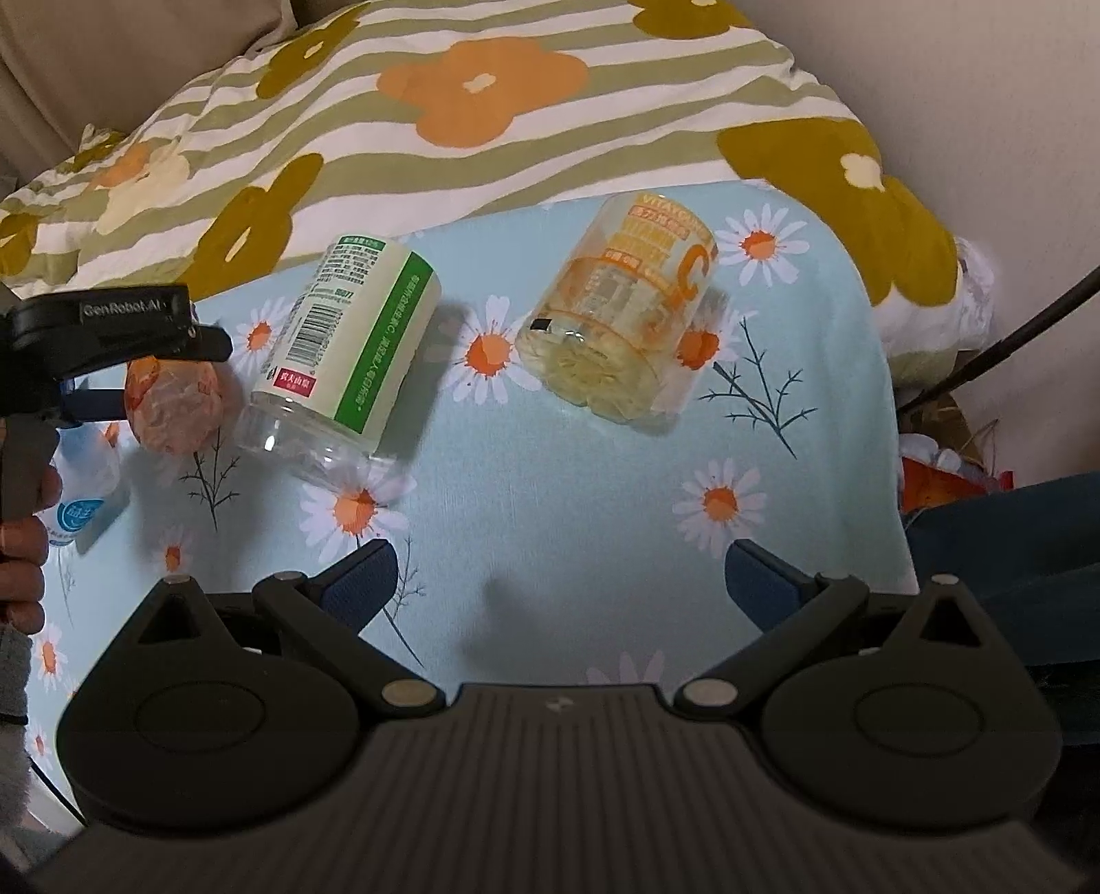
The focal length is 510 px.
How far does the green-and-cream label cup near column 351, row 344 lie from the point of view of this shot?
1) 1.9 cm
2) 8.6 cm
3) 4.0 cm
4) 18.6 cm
4)
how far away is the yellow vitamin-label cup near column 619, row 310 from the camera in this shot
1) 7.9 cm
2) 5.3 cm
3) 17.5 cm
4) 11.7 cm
3)
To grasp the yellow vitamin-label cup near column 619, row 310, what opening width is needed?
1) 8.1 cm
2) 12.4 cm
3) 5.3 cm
3)
